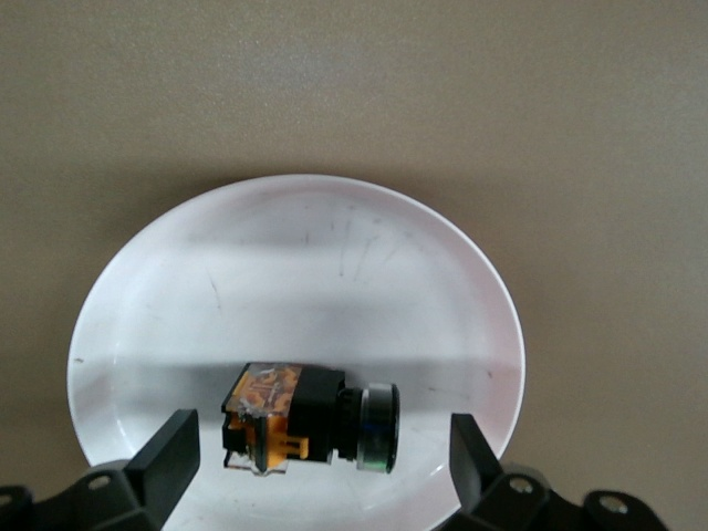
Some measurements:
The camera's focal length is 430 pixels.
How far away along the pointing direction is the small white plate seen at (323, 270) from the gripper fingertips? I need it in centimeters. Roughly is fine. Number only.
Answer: 2
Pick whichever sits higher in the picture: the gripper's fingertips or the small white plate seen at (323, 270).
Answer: The small white plate seen at (323, 270)
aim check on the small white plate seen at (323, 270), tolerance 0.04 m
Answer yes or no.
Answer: No
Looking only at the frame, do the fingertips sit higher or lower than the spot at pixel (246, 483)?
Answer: Higher
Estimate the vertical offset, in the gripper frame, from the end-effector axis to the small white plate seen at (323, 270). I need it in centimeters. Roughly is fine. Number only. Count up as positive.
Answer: 6
